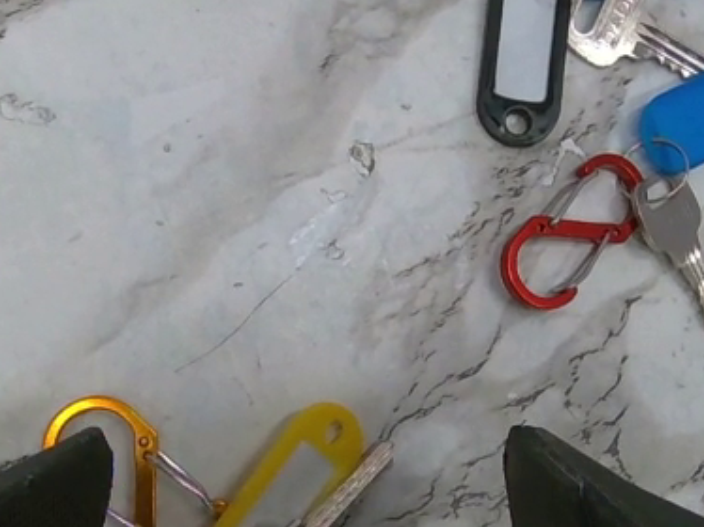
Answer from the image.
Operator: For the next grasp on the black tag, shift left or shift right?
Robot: right
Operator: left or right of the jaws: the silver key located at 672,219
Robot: right
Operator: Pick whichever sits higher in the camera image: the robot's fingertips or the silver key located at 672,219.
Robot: the silver key located at 672,219
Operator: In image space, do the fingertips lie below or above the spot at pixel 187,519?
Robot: above
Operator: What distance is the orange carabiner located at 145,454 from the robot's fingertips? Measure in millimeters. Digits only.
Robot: 40
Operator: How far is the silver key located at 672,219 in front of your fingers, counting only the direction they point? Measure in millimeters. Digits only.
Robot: 72
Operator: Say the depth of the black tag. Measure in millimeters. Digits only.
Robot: 191
